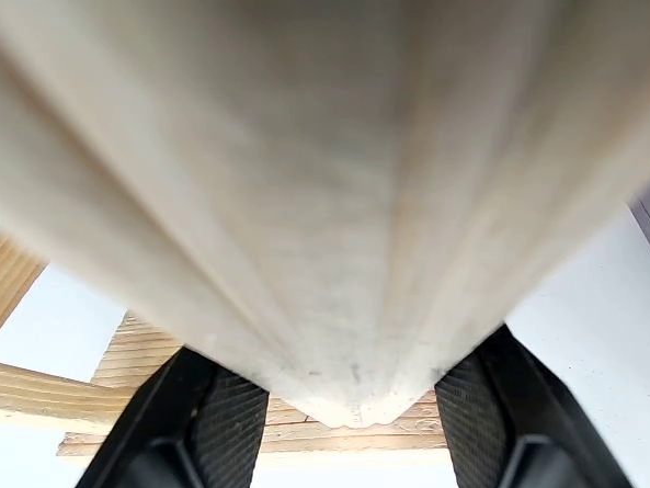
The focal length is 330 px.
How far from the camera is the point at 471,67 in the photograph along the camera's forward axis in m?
0.04

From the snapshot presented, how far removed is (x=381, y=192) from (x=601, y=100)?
0.03 meters

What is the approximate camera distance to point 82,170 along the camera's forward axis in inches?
1.73

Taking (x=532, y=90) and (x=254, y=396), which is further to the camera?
(x=254, y=396)

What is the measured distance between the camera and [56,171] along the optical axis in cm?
4.4

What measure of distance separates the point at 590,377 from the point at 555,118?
0.22 meters

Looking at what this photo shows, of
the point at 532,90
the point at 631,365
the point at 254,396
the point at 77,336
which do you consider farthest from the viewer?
the point at 77,336

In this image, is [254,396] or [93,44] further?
[254,396]

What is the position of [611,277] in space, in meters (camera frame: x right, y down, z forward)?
(0.206, 0.024, 0.228)

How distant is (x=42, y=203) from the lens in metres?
0.05

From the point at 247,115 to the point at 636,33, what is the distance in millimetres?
42

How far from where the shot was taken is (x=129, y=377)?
0.19m

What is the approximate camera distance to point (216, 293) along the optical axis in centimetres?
5.4

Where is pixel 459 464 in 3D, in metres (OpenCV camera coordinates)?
(0.030, 0.049, 0.069)

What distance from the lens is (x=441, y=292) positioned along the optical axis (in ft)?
0.17

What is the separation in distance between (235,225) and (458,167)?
30 mm

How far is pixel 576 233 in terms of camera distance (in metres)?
0.05

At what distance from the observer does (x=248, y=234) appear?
0.05 m

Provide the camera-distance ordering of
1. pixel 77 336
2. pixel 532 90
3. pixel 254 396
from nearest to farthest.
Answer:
pixel 532 90 → pixel 254 396 → pixel 77 336

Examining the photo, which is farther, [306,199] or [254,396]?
[254,396]

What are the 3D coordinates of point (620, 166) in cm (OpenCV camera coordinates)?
(3.8, -1.0, 4.1)

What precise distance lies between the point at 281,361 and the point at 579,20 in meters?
0.07

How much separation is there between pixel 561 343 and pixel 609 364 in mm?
28
